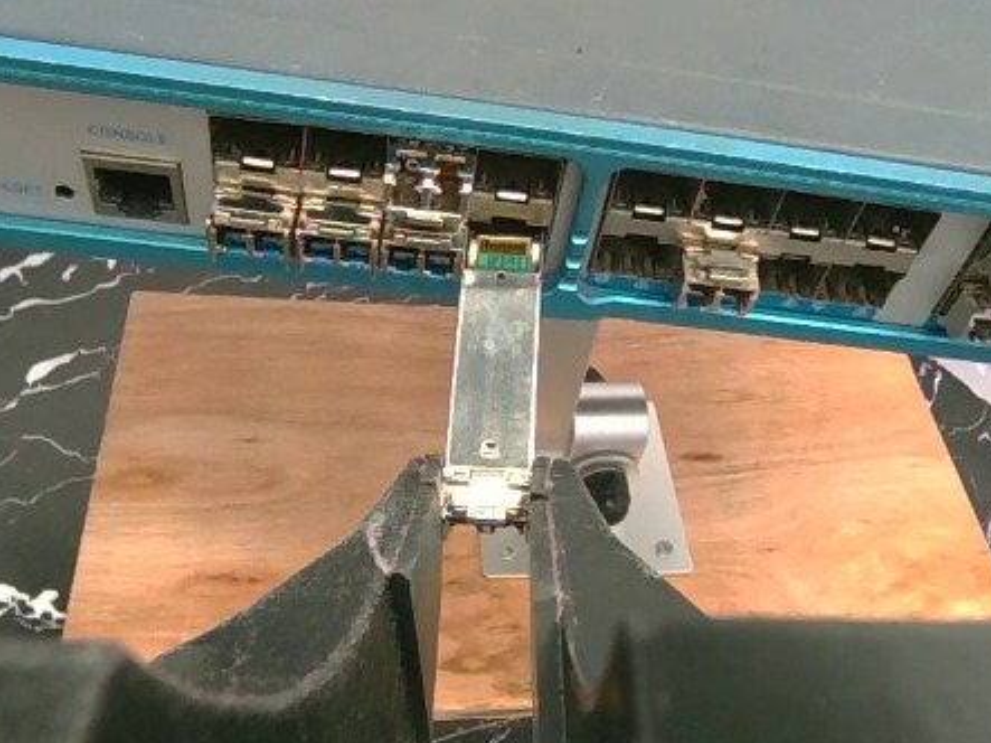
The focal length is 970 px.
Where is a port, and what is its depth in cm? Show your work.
Location: (130, 182)
Edges: (90, 183), (179, 191)
Size in pixels = √((179 − 90)² + (191 − 183)²) = 89 px
Real size ≈ 1.5 cm
Depth = focal length × real size / size in pixels = 970 × 1.5 / 89 = 16.3 cm
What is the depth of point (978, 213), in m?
0.162
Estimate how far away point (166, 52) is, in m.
0.146
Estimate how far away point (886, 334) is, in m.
0.187
